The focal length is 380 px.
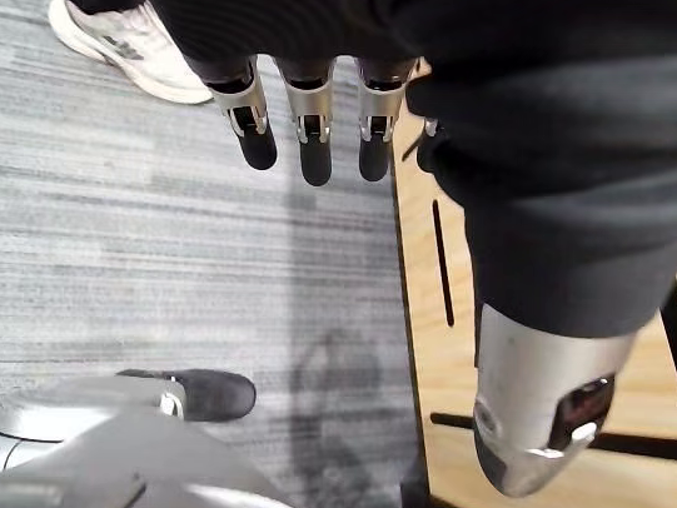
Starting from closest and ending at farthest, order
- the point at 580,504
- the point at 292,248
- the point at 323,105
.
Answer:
the point at 323,105 → the point at 580,504 → the point at 292,248

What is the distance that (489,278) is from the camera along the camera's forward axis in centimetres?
7.8

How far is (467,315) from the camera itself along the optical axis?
48.7cm

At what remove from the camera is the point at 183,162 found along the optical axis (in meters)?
0.656

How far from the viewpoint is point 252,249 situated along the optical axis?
2.091ft

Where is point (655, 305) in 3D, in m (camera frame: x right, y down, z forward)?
(0.061, 0.010, 0.069)

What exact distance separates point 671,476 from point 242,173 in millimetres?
662

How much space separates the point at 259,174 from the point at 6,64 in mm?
419

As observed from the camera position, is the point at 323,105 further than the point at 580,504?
No

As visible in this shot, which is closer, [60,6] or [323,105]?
[323,105]

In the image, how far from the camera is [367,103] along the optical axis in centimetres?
15.3

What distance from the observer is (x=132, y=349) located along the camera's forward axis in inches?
21.29

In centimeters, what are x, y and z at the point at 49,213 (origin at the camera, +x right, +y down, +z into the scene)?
(-42.1, -5.9, 57.3)

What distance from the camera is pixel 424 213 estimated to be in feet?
2.010

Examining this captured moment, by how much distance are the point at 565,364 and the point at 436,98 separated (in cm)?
5.5

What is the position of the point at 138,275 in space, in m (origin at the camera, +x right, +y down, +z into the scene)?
(-0.297, 0.033, 0.576)

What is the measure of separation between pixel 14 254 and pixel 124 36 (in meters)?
0.377

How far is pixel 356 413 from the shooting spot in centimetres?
59.2

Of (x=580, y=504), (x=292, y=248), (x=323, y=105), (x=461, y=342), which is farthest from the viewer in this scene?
(x=292, y=248)

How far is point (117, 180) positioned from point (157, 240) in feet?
0.381

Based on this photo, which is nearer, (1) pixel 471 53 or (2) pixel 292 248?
(1) pixel 471 53

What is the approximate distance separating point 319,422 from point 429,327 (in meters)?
0.225

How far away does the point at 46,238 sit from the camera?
1.840ft
